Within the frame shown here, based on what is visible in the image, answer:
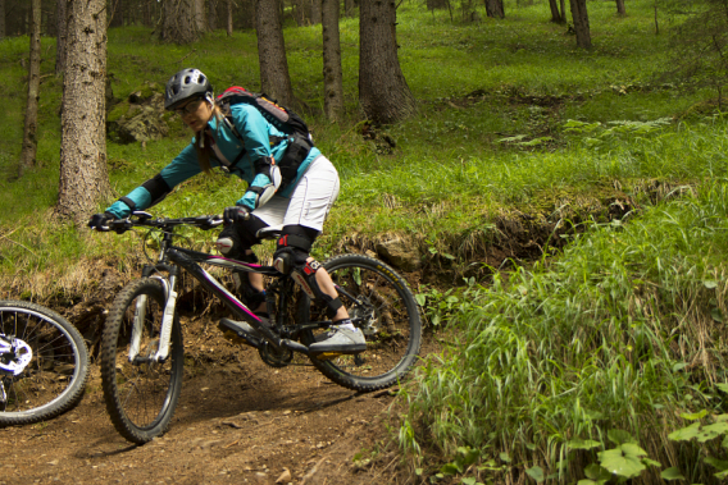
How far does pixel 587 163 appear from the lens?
5.85 meters

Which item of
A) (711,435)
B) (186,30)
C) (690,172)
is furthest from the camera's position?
(186,30)

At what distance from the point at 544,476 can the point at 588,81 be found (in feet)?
42.2

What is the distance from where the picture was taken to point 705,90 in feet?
35.6

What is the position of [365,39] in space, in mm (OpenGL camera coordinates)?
(36, 3666, -9992)

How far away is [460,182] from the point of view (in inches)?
240

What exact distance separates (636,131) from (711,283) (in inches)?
155

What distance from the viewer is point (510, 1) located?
3668cm

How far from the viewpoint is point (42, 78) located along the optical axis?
14.3 metres

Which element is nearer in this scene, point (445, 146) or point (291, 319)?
point (291, 319)

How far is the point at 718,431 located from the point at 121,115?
457 inches

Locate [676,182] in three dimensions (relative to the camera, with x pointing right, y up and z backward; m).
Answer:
(2.93, 0.56, -5.18)

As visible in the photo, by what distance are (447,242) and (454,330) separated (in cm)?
131

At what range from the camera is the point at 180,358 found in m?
3.79

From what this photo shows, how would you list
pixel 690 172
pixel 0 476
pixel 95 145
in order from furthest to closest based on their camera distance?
pixel 95 145 → pixel 690 172 → pixel 0 476

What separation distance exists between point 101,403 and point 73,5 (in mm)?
4293

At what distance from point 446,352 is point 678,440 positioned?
4.46 ft

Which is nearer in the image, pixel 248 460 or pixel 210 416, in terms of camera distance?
pixel 248 460

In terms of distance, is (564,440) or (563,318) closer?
(564,440)

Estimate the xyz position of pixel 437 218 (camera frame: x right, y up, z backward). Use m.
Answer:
(0.72, 0.24, -5.41)

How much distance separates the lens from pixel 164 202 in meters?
6.78

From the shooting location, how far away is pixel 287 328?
3.84 m

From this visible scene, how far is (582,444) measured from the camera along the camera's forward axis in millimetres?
2667
